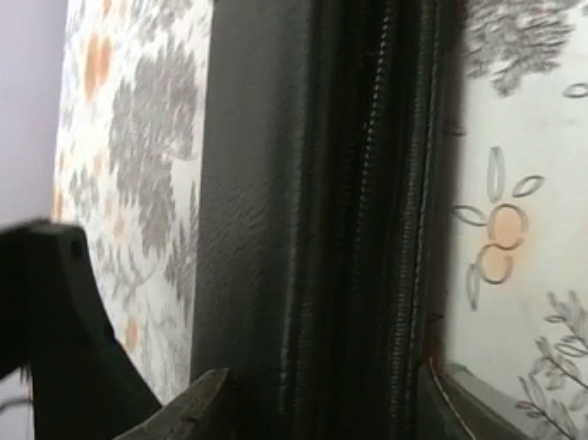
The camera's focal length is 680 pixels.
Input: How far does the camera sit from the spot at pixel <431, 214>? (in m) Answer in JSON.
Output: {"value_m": 0.149}
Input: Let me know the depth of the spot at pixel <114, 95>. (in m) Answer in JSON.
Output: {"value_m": 0.426}
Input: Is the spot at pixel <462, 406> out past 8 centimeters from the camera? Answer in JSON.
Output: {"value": true}
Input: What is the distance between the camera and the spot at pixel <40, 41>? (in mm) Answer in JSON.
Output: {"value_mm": 620}
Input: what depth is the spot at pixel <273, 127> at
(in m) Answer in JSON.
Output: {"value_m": 0.160}
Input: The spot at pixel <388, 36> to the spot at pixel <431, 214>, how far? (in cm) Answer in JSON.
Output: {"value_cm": 3.9}
